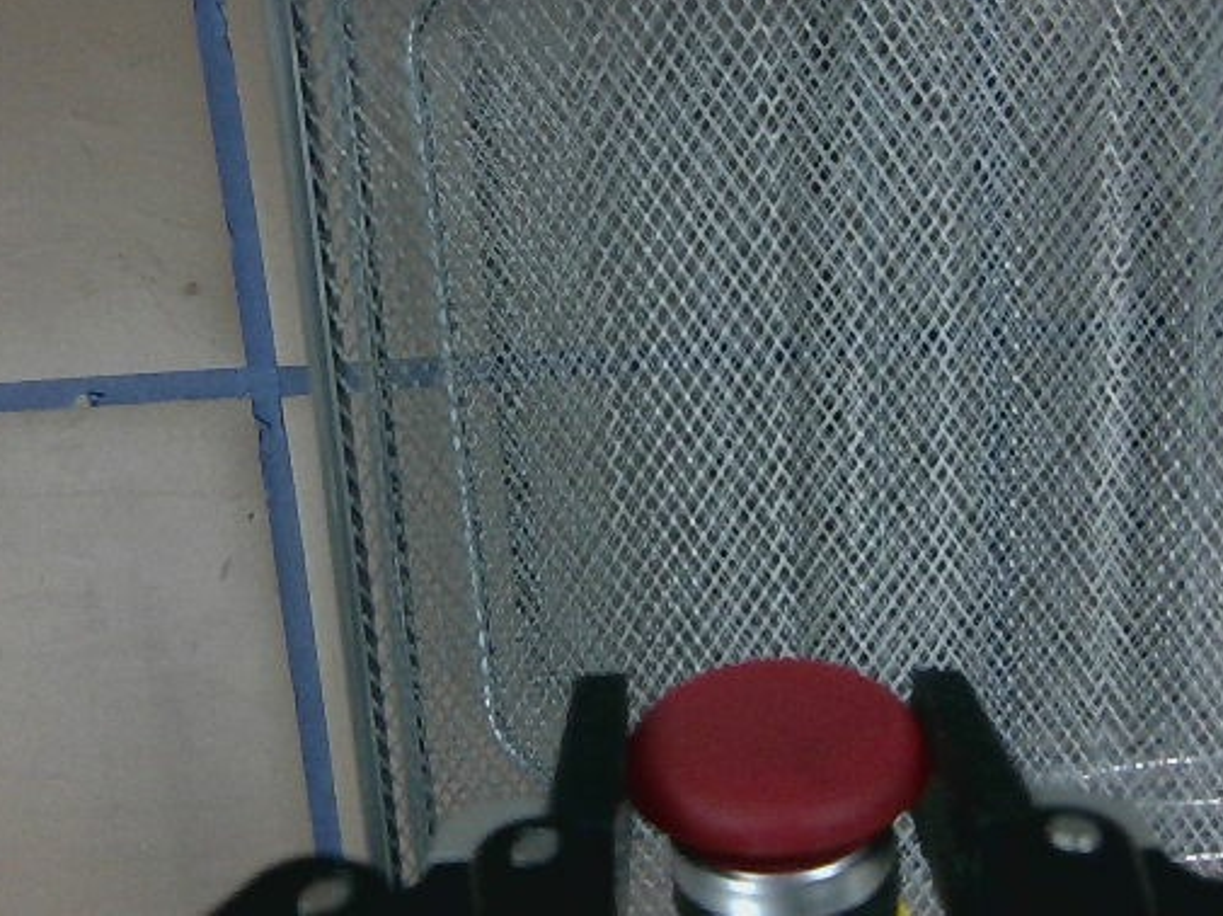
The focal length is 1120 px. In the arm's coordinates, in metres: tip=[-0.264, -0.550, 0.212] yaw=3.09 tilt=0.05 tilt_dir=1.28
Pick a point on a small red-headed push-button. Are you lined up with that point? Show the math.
Small red-headed push-button: pixel (776, 762)
Spot straight below the gripper: (770, 747)
Error right in the image ≈ -0.001 m
Error up in the image ≈ 0.012 m
Image right, in the arm's axes = (cos(yaw), sin(yaw)) = (cos(3.09), sin(3.09)) = (-0.999, 0.052)
Image up, in the arm's axes = (-sin(yaw), cos(yaw)) = (-0.052, -0.999)
Move = error right * image right + error up * image up = -0.001 * (-0.999, 0.052) + 0.012 * (-0.052, -0.999) = (0.000, -0.012) m
Goal = tip + move = (-0.264, -0.550) + (0.000, -0.012) = (-0.264, -0.562) m
Length of the move = sqrt(0.000^2 + (-0.012)^2) = 0.012 m
Lined up (within 0.02 m)? 0.012 < 0.02, so yes
